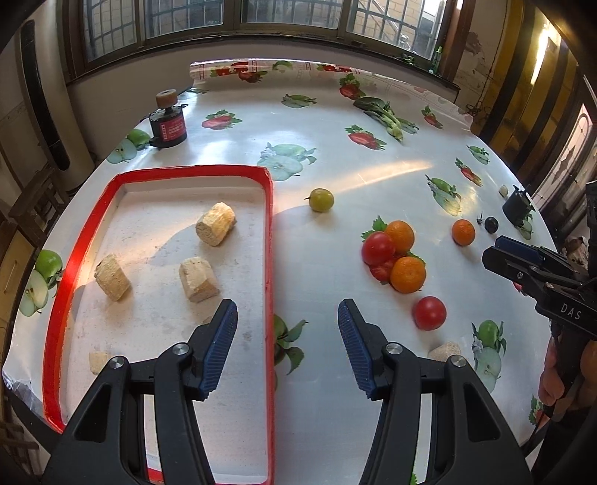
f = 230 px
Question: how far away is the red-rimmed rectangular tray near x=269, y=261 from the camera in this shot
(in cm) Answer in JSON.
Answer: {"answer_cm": 18.2}

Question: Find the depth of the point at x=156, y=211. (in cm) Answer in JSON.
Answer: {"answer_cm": 23.3}

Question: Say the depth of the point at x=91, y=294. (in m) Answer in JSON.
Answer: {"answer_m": 0.167}

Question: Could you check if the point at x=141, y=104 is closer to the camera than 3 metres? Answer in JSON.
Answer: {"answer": true}

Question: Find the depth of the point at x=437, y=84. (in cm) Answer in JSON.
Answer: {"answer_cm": 90.1}

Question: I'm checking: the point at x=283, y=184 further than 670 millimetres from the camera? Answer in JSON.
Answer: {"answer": false}

